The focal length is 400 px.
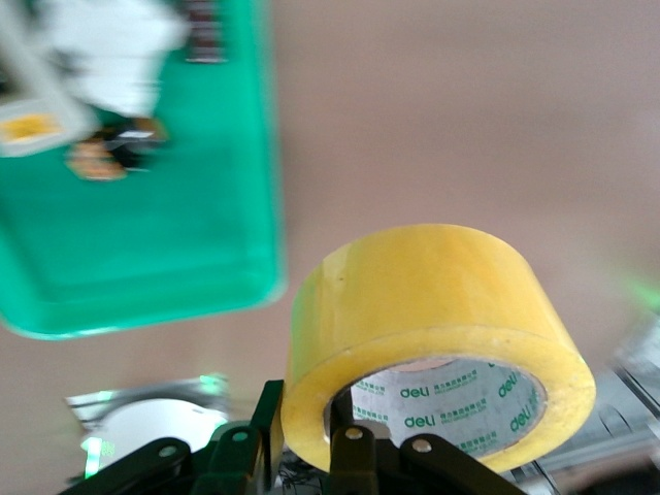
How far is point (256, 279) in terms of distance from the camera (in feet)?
1.454

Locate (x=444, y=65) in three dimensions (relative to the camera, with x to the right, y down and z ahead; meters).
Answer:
(0.101, -0.169, 0.359)

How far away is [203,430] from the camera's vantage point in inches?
22.02

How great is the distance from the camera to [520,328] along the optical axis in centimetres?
11.1

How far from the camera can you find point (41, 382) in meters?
0.479

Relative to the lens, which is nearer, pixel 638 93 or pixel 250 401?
pixel 638 93

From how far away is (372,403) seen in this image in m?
0.187

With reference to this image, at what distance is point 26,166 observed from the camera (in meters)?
0.321

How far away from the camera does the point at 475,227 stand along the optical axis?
1.644 ft

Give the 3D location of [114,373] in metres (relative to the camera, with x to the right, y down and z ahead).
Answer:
(-0.277, 0.154, 0.502)

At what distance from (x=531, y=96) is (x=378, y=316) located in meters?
0.385

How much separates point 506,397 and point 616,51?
15.97 inches

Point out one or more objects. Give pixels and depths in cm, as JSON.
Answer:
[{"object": "roll", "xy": [433, 299], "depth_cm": 11.5}, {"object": "green tray", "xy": [156, 227], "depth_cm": 38.5}]

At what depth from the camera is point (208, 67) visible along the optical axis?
12.12 inches

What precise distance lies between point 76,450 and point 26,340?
0.250 meters

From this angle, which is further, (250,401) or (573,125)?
(250,401)

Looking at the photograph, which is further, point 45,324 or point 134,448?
point 134,448

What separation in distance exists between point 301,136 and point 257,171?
52 millimetres
